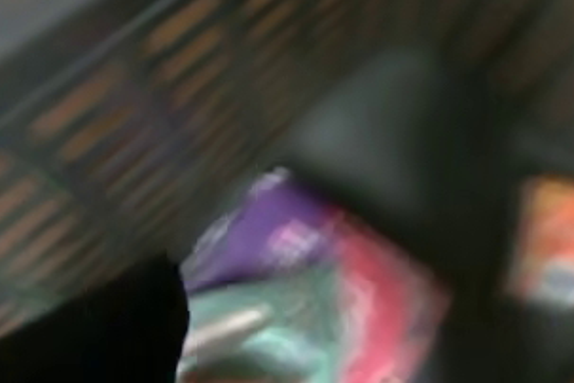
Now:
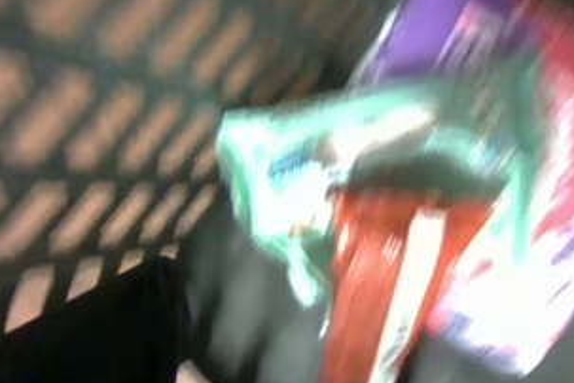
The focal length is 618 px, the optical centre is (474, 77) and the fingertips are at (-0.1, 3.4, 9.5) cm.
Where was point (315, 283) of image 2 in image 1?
out of view
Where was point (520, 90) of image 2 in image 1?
[328, 292]
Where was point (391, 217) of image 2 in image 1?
out of view
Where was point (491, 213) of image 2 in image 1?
out of view
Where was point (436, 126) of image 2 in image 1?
[266, 324]
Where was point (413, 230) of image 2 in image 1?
out of view
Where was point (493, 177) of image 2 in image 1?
[307, 365]
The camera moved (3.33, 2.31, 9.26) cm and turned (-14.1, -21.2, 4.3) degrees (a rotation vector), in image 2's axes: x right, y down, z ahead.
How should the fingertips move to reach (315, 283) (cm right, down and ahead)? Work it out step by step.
Match in image 1: out of view, so can't triangulate
Depth by eye ≈ 20.1 cm
Right of the camera = (x − centre x) × depth / focal length = (315 − 474) × 20.1 / 618 = -5.2 cm
Down from the camera = (y − centre y) × depth / focal length = (283 − 77) × 20.1 / 618 = 6.7 cm
Offset = (right, down, depth) − fingertips = (-5.2, 6.7, 20.1) − (-0.1, 3.4, 9.5) = (-5.1, 3.3, 10.6) cm
Is that point where the fingertips would close? no
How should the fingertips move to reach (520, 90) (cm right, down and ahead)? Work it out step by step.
Match in image 1: (328, 292)
Lens distortion: small
With the camera's turn undone = (328, 292) rotated by (14.1, 21.2, -4.3) degrees = (572, 130)
Parallax in x = 572 − 520 = 52 px
Pixels from centre = 572 − 474 = 98 px
Depth = (focal length × move right − pixels from centre × move ahead) / parallax = (618 × 3.33 − 98 × 9.26) / 52 = (2057.94 − 907.48) / 52 = 1150.46 / 52 = 22.1 cm
Right of the camera = (x − centre x) × depth / focal length = (520 − 474) × 22.1 / 618 = 1.6 cm
Down from the camera = (y − centre y) × depth / focal length = (90 − 77) × 22.1 / 618 = 0.5 cm
Offset = (right, down, depth) − fingertips = (1.6, 0.5, 22.1) − (-0.1, 3.4, 9.5) = (1.7, -2.9, 12.6) cm
Is that point where the fingertips would close? no
